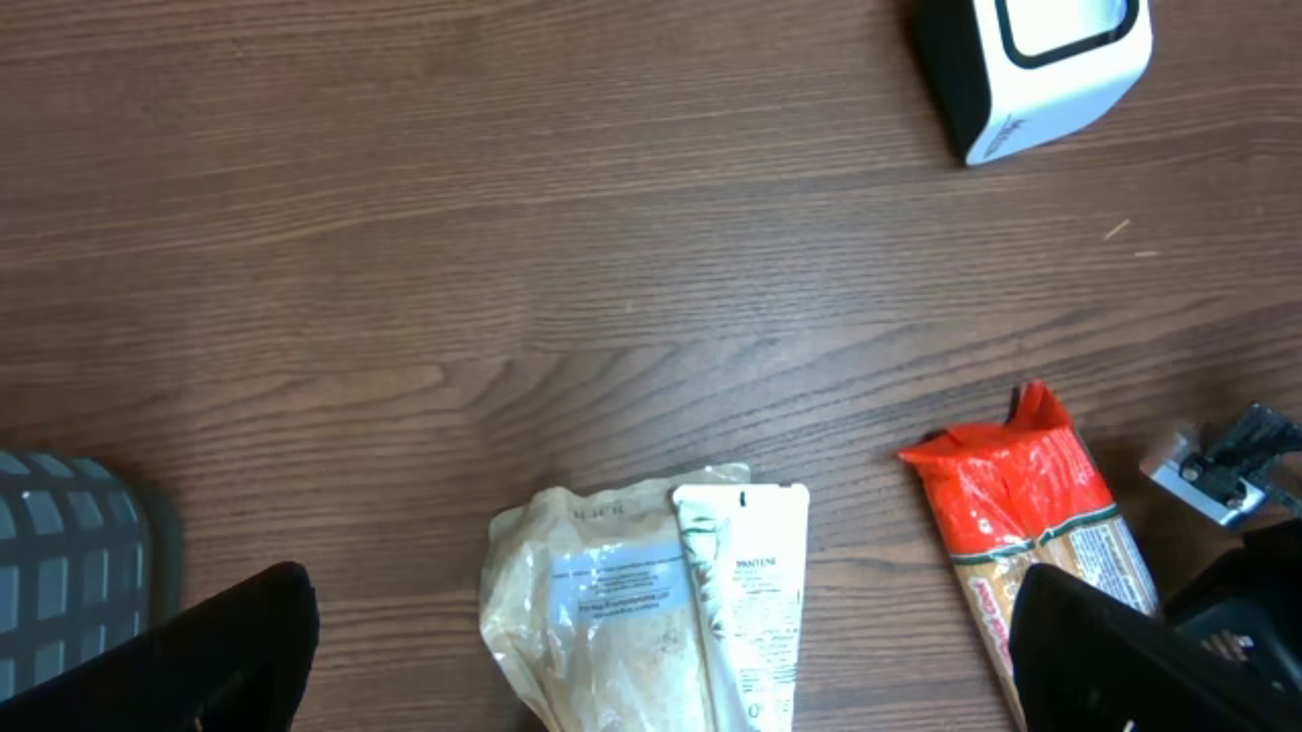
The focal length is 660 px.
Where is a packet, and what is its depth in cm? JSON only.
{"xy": [1020, 497], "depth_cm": 33.1}
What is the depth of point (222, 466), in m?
0.359
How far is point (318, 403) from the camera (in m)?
0.364
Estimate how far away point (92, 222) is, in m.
0.375
